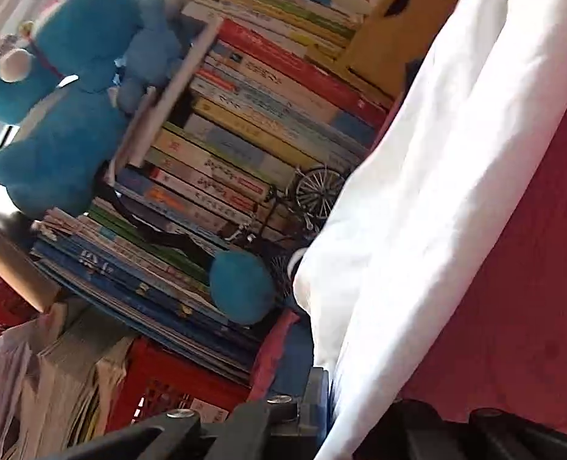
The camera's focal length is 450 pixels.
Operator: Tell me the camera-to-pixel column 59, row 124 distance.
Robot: Roughly 0.460 metres.
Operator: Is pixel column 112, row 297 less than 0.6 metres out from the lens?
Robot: Yes
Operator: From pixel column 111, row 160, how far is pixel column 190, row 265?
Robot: roughly 0.153 metres
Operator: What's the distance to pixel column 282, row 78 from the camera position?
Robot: Depth: 0.516 metres.
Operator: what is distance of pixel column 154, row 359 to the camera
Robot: Looks like 0.456 metres.
